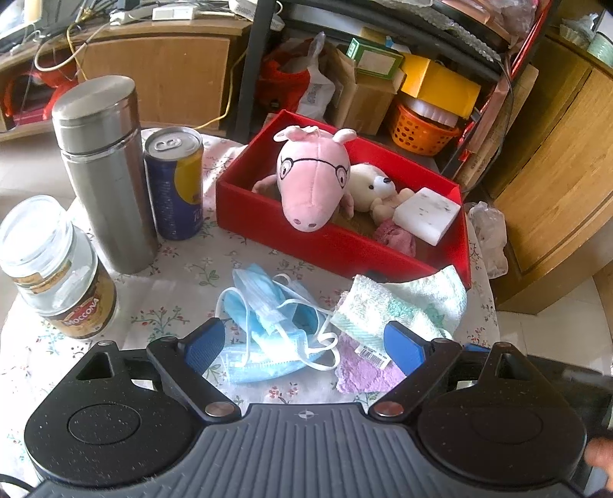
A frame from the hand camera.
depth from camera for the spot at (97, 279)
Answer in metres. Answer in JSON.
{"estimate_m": 0.179}
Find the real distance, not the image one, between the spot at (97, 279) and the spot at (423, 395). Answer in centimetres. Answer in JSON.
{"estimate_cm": 22.5}
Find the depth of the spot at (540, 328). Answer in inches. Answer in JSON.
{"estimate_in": 28.8}
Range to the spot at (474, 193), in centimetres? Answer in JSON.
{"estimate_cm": 86.6}
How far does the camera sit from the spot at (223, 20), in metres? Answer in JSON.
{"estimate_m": 0.447}
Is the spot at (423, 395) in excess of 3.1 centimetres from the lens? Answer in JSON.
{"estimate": true}
